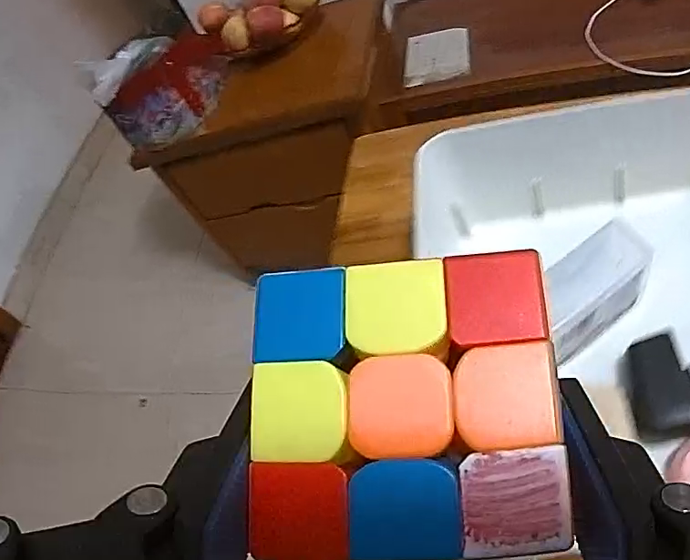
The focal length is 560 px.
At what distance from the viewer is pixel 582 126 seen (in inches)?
12.19

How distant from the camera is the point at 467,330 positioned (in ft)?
0.305

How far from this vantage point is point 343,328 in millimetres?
98

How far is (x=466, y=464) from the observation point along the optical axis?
0.278 ft

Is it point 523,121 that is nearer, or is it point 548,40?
point 523,121

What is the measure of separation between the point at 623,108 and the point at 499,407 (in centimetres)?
27.9

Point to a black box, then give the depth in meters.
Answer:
(664,383), 0.256 meters

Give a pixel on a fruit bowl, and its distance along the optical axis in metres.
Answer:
[267,11], 0.958 metres

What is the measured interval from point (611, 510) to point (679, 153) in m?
0.322

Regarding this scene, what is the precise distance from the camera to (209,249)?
1547mm

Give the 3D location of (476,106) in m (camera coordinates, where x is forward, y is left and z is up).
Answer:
(0.985, -0.240, 0.322)

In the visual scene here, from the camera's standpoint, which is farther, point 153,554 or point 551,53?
point 551,53

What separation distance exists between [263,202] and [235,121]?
21.0 cm

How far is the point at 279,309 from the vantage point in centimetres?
10.2

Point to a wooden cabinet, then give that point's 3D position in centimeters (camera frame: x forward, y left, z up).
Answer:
(262, 147), at (98.9, 15.1, 23.8)

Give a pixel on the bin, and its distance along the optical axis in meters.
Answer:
(472, 161), 0.343 meters

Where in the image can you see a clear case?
(601, 280)

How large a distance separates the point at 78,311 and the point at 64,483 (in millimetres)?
568

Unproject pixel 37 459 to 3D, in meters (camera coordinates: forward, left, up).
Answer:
(1.371, 0.884, -0.514)

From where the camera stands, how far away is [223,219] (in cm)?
118.4

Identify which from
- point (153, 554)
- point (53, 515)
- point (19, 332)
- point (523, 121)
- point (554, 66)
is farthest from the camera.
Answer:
point (19, 332)

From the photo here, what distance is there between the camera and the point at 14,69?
176.0 cm
